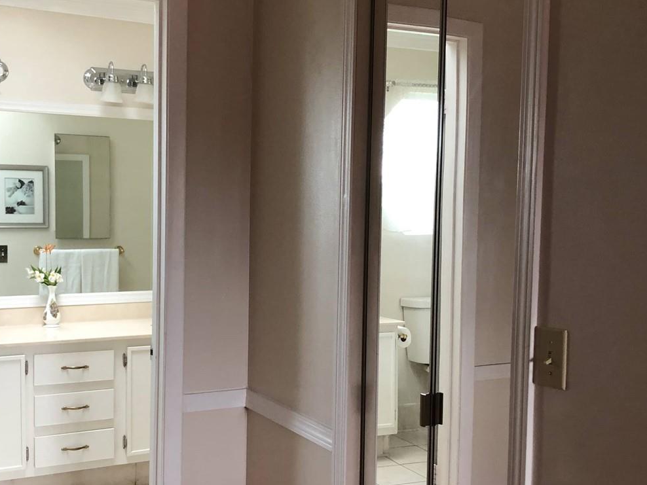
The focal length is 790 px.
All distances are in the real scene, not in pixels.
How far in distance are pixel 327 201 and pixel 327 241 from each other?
0.12m

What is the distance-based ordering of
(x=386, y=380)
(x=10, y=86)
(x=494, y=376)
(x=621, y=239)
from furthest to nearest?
(x=10, y=86) > (x=386, y=380) > (x=494, y=376) > (x=621, y=239)

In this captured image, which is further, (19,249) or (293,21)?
(19,249)

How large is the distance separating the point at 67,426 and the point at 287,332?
5.89 ft

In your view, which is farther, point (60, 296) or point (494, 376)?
point (60, 296)

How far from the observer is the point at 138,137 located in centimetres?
434

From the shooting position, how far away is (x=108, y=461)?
391 centimetres

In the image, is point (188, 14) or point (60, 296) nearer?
point (188, 14)

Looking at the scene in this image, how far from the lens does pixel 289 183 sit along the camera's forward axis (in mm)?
2543

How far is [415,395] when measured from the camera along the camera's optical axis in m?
2.09

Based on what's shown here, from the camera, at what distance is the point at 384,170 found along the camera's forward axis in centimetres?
221

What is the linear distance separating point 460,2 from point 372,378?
39.9 inches

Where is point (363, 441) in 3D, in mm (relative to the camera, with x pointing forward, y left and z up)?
(2237, -113, -564)

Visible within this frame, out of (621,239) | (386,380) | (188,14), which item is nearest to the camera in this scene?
(621,239)

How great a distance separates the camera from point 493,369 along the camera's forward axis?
183cm

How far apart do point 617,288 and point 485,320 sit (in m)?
0.45

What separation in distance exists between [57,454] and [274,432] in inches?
65.5

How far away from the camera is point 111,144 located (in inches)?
168

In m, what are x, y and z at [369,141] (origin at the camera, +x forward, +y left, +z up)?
(2.26, -0.13, 0.28)

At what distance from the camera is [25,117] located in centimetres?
405

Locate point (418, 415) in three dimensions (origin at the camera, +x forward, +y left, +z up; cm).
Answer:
(208, -25, -45)

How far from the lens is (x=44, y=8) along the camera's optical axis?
12.6 feet

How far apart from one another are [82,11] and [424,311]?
2.67m
